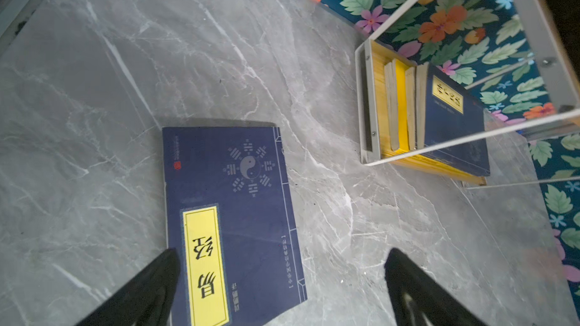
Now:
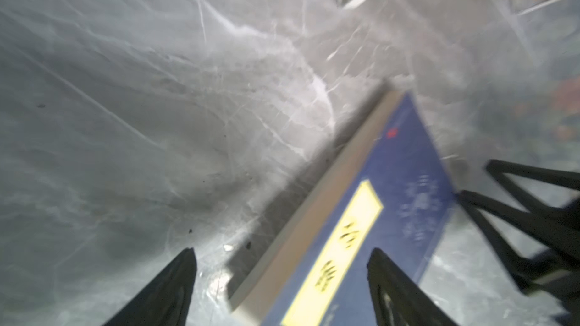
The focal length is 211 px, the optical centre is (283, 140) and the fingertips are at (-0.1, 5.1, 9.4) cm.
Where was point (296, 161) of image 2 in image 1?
[332, 235]
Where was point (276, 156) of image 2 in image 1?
[323, 227]
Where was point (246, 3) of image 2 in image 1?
[323, 154]
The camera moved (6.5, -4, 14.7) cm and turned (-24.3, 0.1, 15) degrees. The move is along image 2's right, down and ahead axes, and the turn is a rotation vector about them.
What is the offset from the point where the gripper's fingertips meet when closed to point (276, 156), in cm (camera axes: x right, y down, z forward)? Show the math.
Match in image 1: (323, 227)
Lens distortion: small
Without the rotation = (323, 227) rotated by (24.3, -0.1, -15) degrees = (328, 122)
Disparity in x = 328 - 276 = 52 px
Pixels from centre = 328 - 283 = 45 px
Depth = (focal length · move right - pixels from centre · move ahead) / disparity = (211 · 6.5 - 45 · 14.7) / 52 = (1371.5 - 661.5) / 52 = 710 / 52 = 13.7 cm
Right of the camera = (x - centre x) · depth / focal length = (276 - 283) · 13.7 / 211 = -0.5 cm
Down from the camera = (y - centre y) · depth / focal length = (156 - 140) · 13.7 / 211 = 1.0 cm
Offset = (right, down, depth) - fingertips = (-0.5, 1.0, 13.7) - (-0.1, 5.1, 9.4) = (-0.4, -4.1, 4.3) cm
Between the fingers? no
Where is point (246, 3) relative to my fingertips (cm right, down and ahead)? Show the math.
Match in image 1: (323, 154)
Lens distortion: small
Without the rotation = (323, 154) rotated by (24.3, -0.1, -15) degrees = (316, 50)
Disparity in x = 316 - 246 = 70 px
Pixels from centre = 316 - 283 = 33 px
Depth = (focal length · move right - pixels from centre · move ahead) / disparity = (211 · 6.5 - 33 · 14.7) / 70 = (1371.5 - 485.1) / 70 = 886.4 / 70 = 12.7 cm
Right of the camera ≈ -2.2 cm
Down from the camera ≈ -7.8 cm
Offset = (right, down, depth) - fingertips = (-2.2, -7.8, 12.7) - (-0.1, 5.1, 9.4) = (-2.1, -12.9, 3.3) cm
Between the fingers? no
